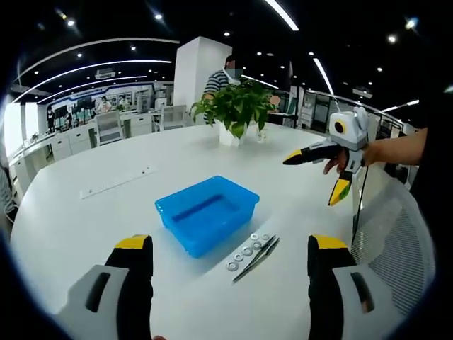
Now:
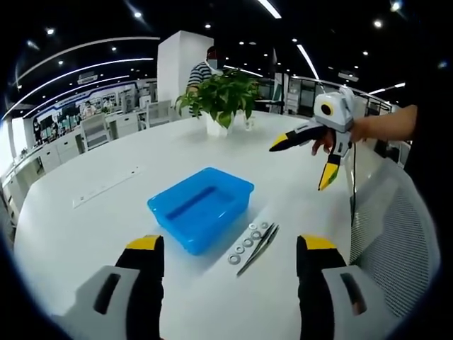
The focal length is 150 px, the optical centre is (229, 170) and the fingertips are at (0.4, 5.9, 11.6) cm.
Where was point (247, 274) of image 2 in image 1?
[244, 281]
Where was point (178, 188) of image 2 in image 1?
[186, 193]
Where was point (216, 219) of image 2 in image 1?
[219, 226]
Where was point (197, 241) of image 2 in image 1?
[198, 245]
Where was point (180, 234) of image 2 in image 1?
[183, 237]
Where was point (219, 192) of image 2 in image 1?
[226, 200]
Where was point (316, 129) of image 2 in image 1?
[330, 148]
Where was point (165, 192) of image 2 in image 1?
[174, 195]
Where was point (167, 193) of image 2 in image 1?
[175, 196]
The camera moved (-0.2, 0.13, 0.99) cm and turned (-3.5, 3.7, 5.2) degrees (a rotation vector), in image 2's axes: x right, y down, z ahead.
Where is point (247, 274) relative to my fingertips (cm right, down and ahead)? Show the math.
Same point in image 1: (244, 281)
Lens distortion: too large to triangulate
Estimated depth: about 17.6 cm
Right of the camera: about 2.6 cm
Down from the camera: about 14.8 cm
Offset = (right, down, depth) - fingertips = (2.6, 14.8, 17.6) - (0.4, 5.9, 11.6) = (2.2, 8.9, 6.0) cm
Between the fingers? no
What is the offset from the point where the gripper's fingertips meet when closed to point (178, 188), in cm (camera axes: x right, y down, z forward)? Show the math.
Same point in image 1: (186, 193)
Lens distortion: small
Corrected for the turn = (186, 193) rotated by (3.5, -3.7, -5.2) degrees = (178, 188)
Disparity in x = 178 - 178 = 0 px, too small to triangulate
Estimated depth: about 27.9 cm
Right of the camera: about -10.1 cm
Down from the camera: about 3.5 cm
Offset = (right, down, depth) - fingertips = (-10.1, 3.5, 27.9) - (0.4, 5.9, 11.6) = (-10.5, -2.4, 16.3) cm
Between the fingers? no
